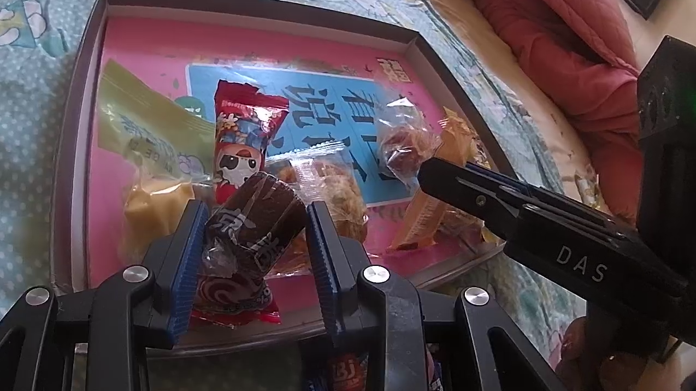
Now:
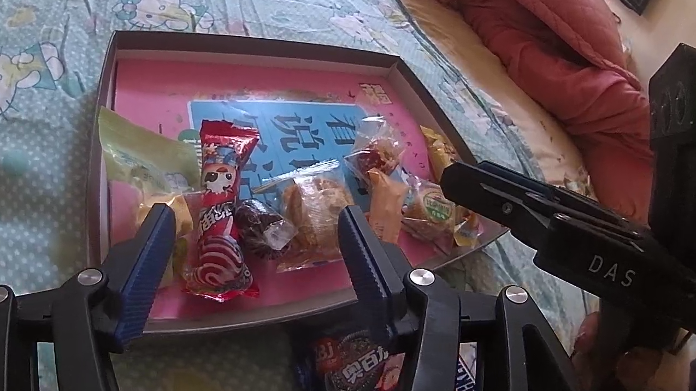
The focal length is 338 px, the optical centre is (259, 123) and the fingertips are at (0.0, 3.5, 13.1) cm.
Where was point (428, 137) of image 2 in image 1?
[452, 121]
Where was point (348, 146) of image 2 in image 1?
[367, 124]
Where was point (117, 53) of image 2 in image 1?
[108, 8]
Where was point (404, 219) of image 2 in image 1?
[431, 211]
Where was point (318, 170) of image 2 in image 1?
[321, 152]
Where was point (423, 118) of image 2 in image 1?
[445, 101]
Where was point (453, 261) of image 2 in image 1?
[480, 261]
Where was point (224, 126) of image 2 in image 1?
[247, 92]
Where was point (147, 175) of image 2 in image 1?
[151, 151]
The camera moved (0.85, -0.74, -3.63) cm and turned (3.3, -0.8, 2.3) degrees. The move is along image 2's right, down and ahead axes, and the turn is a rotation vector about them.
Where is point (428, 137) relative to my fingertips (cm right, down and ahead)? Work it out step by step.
In image 1: (452, 121)
Lens distortion: too large to triangulate
Estimated depth ≈ 27.3 cm
Right of the camera ≈ 14.9 cm
Down from the camera ≈ 1.2 cm
Offset = (right, down, depth) − fingertips = (14.9, 1.2, 27.3) − (0.0, 3.5, 13.1) = (14.9, -2.3, 14.2) cm
Between the fingers? no
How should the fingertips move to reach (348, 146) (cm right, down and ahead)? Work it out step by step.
In image 1: (367, 124)
Lens distortion: small
Without the rotation = (367, 124) rotated by (-3.3, 0.8, -2.3) degrees = (373, 139)
Parallax in x = 373 − 348 = 25 px
Pixels from centre = 373 − 259 = 114 px
Depth = (focal length × move right − pixels from centre × move ahead) / parallax = (338 × 0.85 − 114 × (-3.63)) / 25 = (287.3 − (-413.82)) / 25 = 701.12 / 25 = 28.0 cm
Right of the camera = (x − centre x) × depth / focal length = (348 − 259) × 28.0 / 338 = 7.4 cm
Down from the camera = (y − centre y) × depth / focal length = (146 − 123) × 28.0 / 338 = 1.9 cm
Offset = (right, down, depth) − fingertips = (7.4, 1.9, 28.0) − (0.0, 3.5, 13.1) = (7.4, -1.6, 14.9) cm
Between the fingers? no
